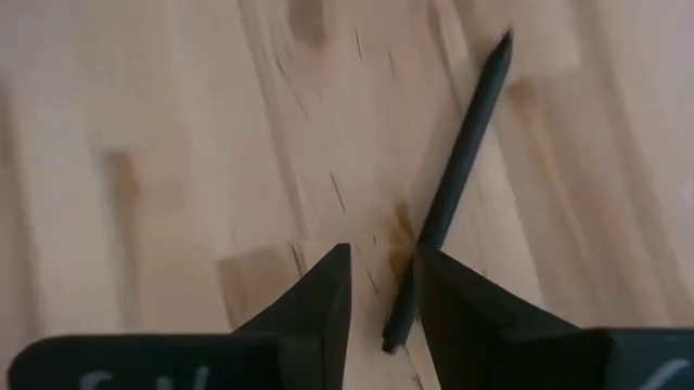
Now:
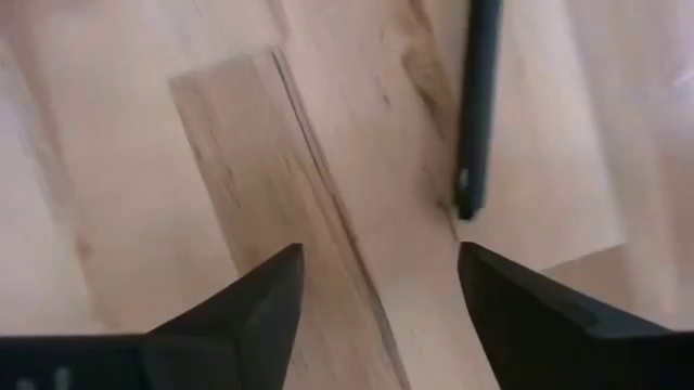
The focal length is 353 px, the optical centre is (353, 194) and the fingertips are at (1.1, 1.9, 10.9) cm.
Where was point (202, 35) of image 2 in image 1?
[244, 227]
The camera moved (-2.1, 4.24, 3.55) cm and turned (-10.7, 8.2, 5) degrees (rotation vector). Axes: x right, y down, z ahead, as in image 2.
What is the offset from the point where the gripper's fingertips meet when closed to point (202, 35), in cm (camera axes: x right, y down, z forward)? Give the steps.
Same point in image 1: (244, 227)
Lens distortion: small
Corrected for the turn = (244, 227) rotated by (10.7, -8.2, -5) degrees = (187, 173)
Shift in y = 173 - 35 = 138 px
Pixels from centre = 173 - 194 = -21 px
Depth = (focal length * move down - pixels from centre * move ahead) / shift = (353 * 4.24 - (-21) * 3.55) / 138 = (1496.72 - (-74.55)) / 138 = 1571.27 / 138 = 11.4 cm
Right of the camera = (x - centre x) * depth / focal length = (202 - 353) * 11.4 / 353 = -4.9 cm
Down from the camera = (y - centre y) * depth / focal length = (35 - 194) * 11.4 / 353 = -5.1 cm
From the fingertips = (right, down, depth) - fingertips = (-4.9, -5.1, 11.4) - (1.1, 1.9, 10.9) = (-6.0, -7.0, 0.5) cm
Is that point where the fingertips would close? no
